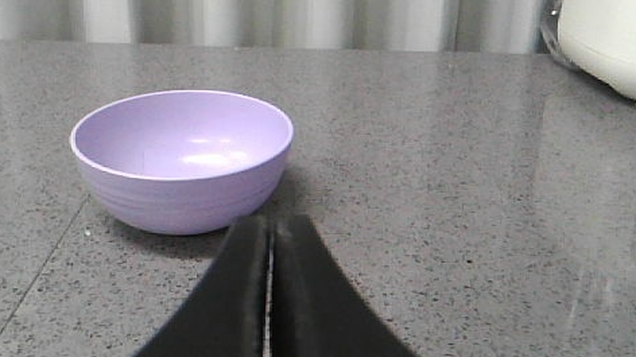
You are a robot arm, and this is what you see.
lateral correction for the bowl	Left.
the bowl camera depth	0.452 m.
